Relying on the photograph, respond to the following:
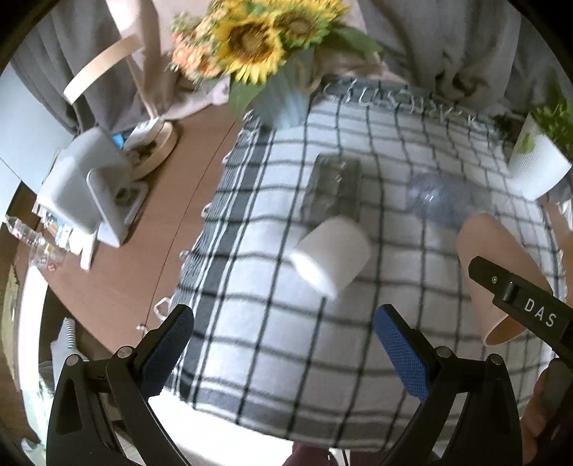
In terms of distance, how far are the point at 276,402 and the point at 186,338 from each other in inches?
6.55

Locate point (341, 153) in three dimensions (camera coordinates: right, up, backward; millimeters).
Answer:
(92, 142, -322)

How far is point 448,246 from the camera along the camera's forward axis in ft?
0.764

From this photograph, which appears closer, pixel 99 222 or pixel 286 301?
pixel 286 301

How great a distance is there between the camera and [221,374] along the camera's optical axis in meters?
0.215

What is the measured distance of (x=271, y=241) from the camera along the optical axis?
27.5 centimetres

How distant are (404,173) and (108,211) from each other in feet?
1.533

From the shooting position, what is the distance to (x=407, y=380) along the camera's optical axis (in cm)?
6.5

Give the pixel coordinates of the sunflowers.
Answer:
(251, 39)

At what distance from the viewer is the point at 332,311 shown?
0.753 ft

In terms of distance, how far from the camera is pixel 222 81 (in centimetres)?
44.0

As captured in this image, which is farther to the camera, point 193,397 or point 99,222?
point 99,222

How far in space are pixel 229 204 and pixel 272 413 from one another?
0.279 metres

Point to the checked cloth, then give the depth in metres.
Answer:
[287, 358], 0.215 metres

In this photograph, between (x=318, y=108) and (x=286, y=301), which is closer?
(x=286, y=301)

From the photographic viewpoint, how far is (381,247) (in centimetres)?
25.0

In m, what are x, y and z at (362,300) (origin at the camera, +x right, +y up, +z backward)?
(0.087, -0.063, -0.229)

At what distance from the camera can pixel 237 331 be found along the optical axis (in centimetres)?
23.5

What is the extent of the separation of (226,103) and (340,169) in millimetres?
390
